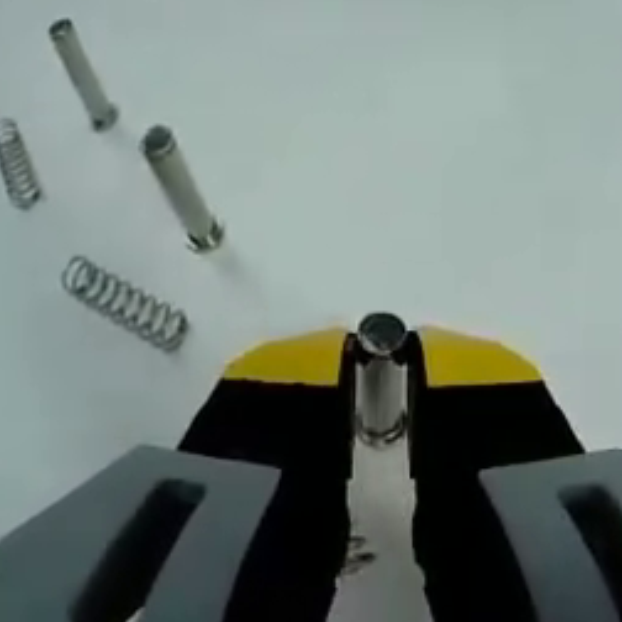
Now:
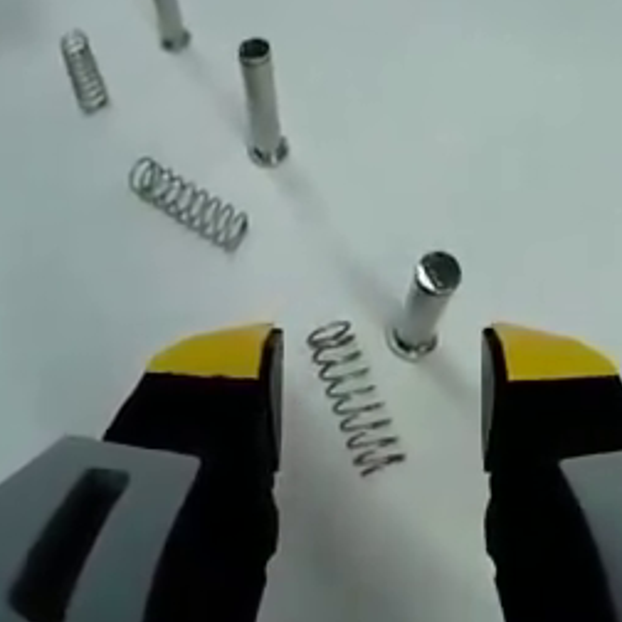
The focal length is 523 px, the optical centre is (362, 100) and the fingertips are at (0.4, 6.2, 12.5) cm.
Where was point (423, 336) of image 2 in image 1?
[385, 426]
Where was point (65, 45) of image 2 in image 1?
out of view
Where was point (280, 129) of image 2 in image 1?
[208, 212]
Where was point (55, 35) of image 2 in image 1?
out of view
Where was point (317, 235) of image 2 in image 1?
[259, 316]
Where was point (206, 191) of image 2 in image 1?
[141, 289]
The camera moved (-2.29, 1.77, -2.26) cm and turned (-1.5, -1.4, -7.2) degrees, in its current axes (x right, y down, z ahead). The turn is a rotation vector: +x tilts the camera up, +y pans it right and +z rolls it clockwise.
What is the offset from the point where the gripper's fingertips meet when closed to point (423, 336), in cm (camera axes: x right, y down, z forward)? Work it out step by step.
Match in image 1: (385, 426)
Lens distortion: too large to triangulate
Estimated depth: about 15.4 cm
Right of the camera: about 1.9 cm
Down from the camera: about 7.5 cm
From the fingertips = (right, down, depth) - fingertips = (1.9, 7.5, 15.4) - (0.4, 6.2, 12.5) = (1.5, 1.3, 2.9) cm
Between the fingers? no
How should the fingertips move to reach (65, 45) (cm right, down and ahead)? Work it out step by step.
Match in image 1: out of view, so can't triangulate
Estimated depth: about 24.6 cm
Right of the camera: about -15.9 cm
Down from the camera: about -3.0 cm
From the fingertips = (right, down, depth) - fingertips = (-15.9, -3.0, 24.6) - (0.4, 6.2, 12.5) = (-16.3, -9.2, 12.1) cm
Between the fingers? no
